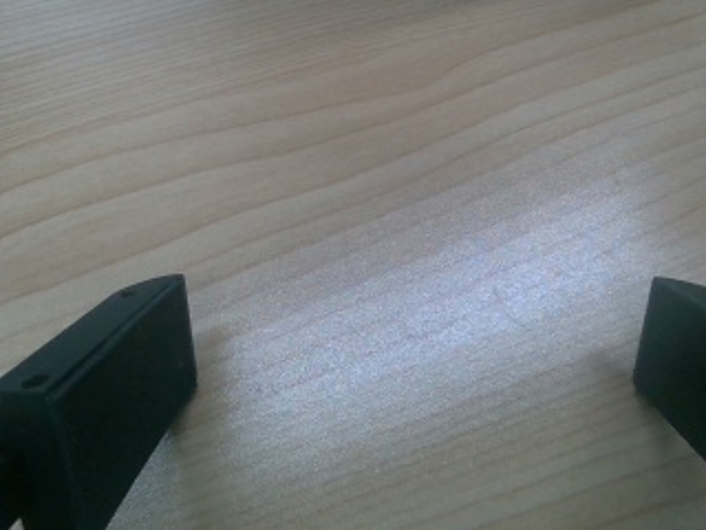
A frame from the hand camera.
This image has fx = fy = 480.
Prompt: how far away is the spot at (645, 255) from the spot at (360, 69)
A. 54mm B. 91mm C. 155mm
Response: B

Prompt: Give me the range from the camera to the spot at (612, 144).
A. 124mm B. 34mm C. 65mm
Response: A

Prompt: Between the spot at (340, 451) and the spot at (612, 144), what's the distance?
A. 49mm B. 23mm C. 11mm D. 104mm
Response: D

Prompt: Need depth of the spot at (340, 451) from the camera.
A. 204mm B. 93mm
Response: B

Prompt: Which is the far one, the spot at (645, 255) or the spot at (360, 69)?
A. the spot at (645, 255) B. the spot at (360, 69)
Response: B

